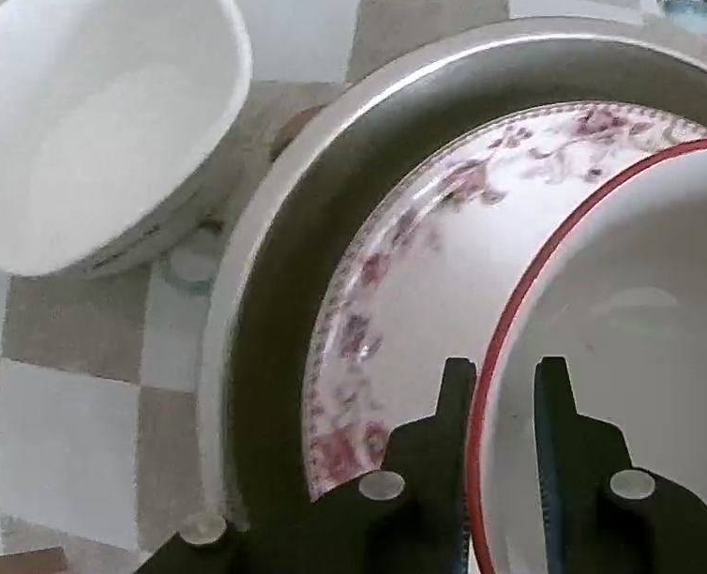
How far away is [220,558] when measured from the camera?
2.91 inches

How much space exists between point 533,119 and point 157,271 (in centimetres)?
14.3

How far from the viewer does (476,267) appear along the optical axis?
16.7 centimetres

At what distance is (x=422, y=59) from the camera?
150 millimetres

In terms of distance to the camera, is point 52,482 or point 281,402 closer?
point 281,402

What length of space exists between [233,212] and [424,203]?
0.294 ft

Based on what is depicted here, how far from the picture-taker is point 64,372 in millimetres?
202

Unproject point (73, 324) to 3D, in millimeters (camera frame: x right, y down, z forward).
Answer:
(-111, 16, 206)

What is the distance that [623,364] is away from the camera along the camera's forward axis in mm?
137

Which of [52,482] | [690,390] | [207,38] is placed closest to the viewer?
[690,390]

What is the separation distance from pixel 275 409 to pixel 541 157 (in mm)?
103

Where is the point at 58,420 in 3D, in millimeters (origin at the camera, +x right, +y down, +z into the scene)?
(-117, 52, 199)

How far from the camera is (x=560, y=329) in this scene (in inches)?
5.31

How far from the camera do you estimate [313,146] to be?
0.14 meters

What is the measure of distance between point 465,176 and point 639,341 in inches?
2.58

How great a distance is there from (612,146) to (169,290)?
0.16m

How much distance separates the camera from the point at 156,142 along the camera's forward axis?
0.713 feet

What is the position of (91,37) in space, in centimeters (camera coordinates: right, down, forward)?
(-10.8, -9.0, 19.4)

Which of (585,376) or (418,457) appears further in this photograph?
(585,376)

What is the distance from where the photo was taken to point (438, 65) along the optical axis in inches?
5.90

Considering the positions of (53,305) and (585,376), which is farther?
(53,305)

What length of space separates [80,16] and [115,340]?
12.0cm

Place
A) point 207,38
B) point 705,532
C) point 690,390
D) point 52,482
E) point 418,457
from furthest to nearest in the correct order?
1. point 52,482
2. point 207,38
3. point 690,390
4. point 418,457
5. point 705,532
